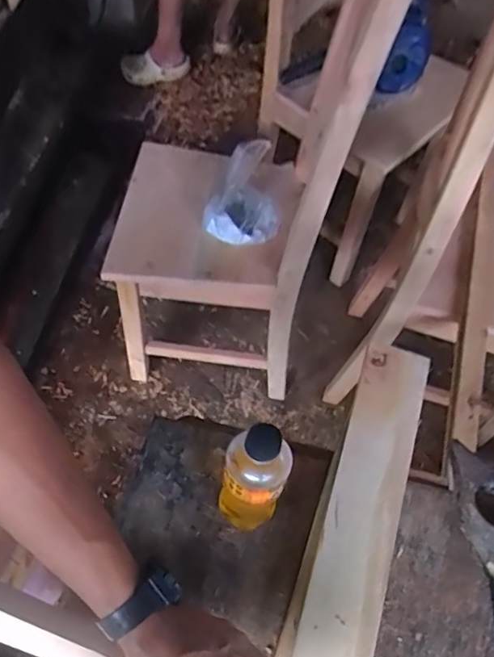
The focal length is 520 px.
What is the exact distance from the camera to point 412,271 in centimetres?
124.8

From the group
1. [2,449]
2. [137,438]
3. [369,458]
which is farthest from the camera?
[137,438]

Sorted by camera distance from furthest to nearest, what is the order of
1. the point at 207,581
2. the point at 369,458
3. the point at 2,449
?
the point at 369,458
the point at 207,581
the point at 2,449

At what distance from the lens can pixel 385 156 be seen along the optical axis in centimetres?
163.2

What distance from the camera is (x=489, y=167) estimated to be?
148.3 centimetres

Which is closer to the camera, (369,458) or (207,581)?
(207,581)

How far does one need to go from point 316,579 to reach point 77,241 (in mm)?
1583

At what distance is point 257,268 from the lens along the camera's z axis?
51.68 inches

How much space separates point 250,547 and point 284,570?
4.5 centimetres

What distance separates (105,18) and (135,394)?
5.804 ft

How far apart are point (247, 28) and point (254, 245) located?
161.3 cm

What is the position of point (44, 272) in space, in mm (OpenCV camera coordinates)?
(-671, -152, 1737)

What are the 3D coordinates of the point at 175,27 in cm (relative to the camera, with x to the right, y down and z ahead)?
(-33.2, -110.1, 251.1)

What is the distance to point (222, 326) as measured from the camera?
177.3 centimetres

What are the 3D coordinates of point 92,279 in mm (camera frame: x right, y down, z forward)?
(-532, -130, 1809)

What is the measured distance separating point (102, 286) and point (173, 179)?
45.9cm

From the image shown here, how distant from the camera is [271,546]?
536 millimetres

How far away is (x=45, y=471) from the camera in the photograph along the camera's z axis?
14.04 inches

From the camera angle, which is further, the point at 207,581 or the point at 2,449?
the point at 207,581

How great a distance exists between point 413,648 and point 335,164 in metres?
0.796

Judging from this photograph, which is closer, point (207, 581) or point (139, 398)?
point (207, 581)

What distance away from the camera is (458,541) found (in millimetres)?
561

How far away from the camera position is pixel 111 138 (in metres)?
1.940
